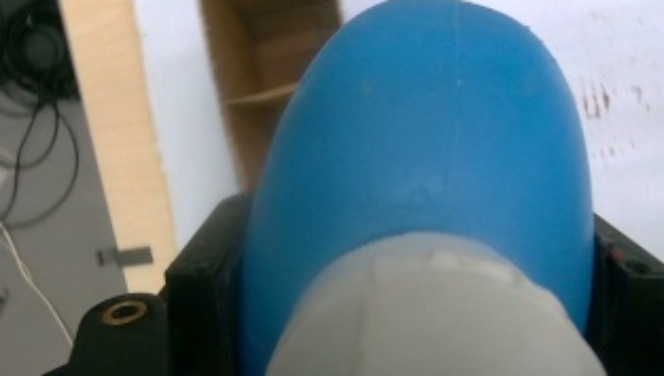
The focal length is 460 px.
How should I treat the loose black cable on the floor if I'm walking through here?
Step around it or coil it away
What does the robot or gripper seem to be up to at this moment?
Gripping and holding a bottle
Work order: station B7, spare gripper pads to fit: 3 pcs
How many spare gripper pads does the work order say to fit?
3 pcs
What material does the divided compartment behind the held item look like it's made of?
Brown cardboard
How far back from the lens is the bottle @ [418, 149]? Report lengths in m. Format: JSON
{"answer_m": 0.07}
